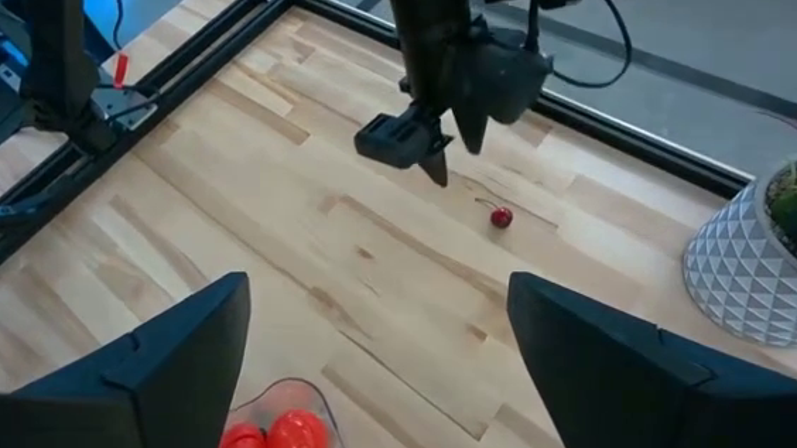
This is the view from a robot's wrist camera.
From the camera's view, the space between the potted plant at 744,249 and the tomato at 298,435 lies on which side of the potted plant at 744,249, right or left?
left
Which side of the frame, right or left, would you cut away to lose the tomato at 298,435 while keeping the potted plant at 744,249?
left
